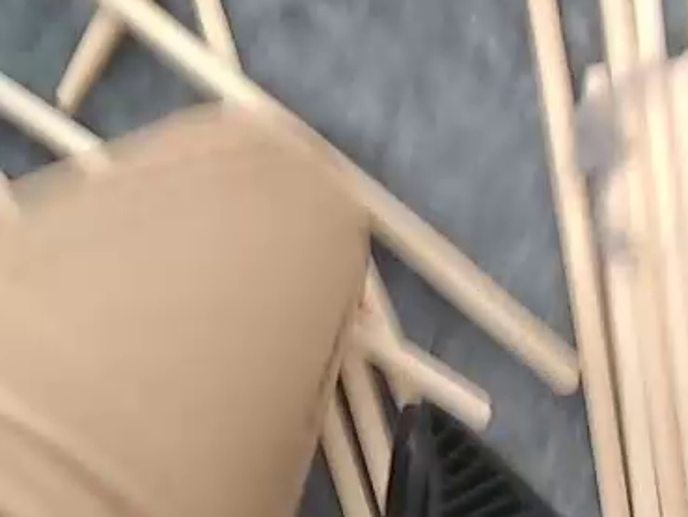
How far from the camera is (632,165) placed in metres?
0.175

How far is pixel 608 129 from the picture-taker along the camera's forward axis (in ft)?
0.578

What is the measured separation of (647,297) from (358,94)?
0.074 meters

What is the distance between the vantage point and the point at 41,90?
0.177 m

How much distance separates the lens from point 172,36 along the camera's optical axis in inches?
6.82

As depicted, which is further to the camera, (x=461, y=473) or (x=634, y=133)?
(x=634, y=133)

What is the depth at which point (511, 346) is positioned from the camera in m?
0.181

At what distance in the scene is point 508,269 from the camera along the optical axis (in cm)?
18.0

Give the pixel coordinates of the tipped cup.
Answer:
(75,387)

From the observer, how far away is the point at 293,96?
17.8 cm

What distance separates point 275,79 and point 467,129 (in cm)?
4.2

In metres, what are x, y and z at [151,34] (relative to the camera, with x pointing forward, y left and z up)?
(0.174, 0.039, 0.046)

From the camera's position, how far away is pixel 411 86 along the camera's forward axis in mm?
179

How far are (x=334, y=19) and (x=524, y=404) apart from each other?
3.59 inches

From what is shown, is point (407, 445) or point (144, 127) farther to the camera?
point (144, 127)

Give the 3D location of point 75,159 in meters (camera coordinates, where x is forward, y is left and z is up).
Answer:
(0.175, 0.056, 0.021)

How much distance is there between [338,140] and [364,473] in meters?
0.072
